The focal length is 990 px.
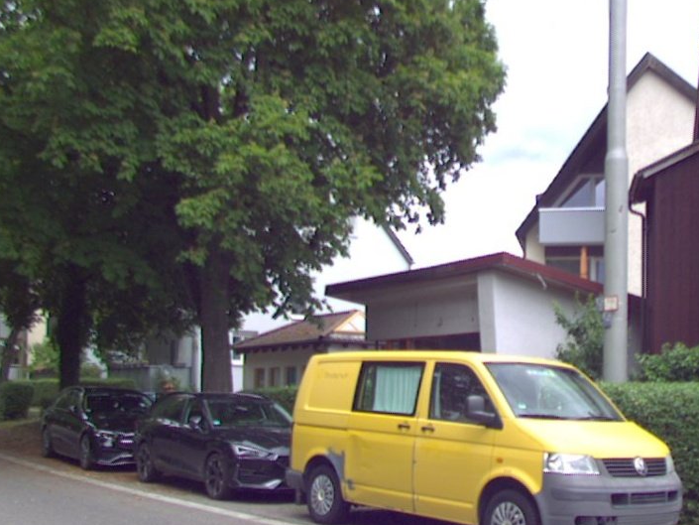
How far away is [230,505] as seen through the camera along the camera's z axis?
41.6 ft

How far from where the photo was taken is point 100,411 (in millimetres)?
20455

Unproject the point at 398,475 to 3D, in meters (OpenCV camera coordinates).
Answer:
(0.50, 2.12, 9.95)

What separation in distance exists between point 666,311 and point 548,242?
580 inches

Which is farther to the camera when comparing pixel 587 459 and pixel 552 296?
pixel 552 296

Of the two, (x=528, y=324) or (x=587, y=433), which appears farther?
(x=528, y=324)

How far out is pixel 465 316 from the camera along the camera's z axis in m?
22.1

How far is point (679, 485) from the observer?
869 cm

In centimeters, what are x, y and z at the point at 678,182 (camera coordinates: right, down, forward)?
(657, -155, 1952)

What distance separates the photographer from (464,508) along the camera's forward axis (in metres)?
9.16

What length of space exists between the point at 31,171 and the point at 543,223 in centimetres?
1877

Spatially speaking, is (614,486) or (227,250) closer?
(614,486)

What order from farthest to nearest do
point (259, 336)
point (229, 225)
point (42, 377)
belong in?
point (42, 377) > point (259, 336) > point (229, 225)

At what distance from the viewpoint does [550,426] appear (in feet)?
28.4

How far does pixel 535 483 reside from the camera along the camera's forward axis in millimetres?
8413

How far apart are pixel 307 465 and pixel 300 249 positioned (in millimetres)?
9774

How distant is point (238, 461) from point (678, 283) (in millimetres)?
10386

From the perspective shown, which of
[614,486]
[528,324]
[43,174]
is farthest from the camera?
[528,324]

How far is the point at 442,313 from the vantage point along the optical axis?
2283 cm

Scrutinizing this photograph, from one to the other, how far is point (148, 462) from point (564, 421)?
868 centimetres

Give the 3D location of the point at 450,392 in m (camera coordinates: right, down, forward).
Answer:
(1.06, 1.31, 10.14)

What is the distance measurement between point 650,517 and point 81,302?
79.8ft

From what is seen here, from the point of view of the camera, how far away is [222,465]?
13.3 m
